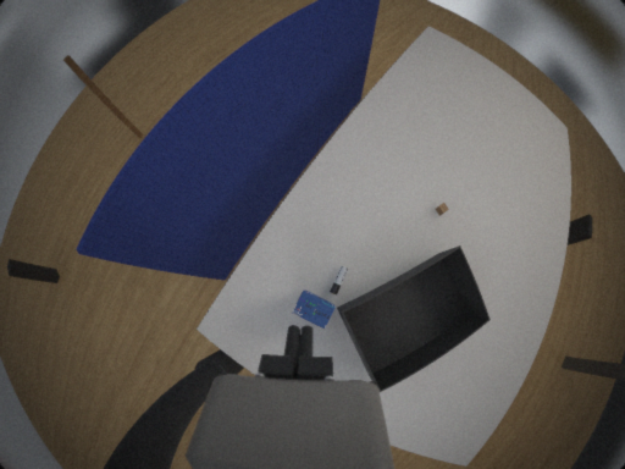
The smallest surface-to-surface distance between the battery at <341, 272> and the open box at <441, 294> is 2.6 cm.
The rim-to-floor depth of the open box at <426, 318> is 9.9 cm.
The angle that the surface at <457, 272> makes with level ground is 90 degrees.
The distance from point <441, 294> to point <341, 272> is 26.2 cm.
